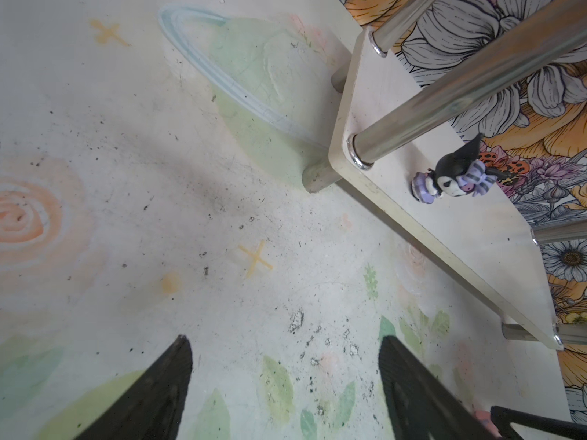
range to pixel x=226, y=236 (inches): 7.3
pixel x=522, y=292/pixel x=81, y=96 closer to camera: pixel x=81, y=96
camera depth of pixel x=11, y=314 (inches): 4.5
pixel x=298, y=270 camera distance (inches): 8.6
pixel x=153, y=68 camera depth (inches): 7.2
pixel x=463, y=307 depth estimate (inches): 15.0
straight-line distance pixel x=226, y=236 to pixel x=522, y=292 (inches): 16.2
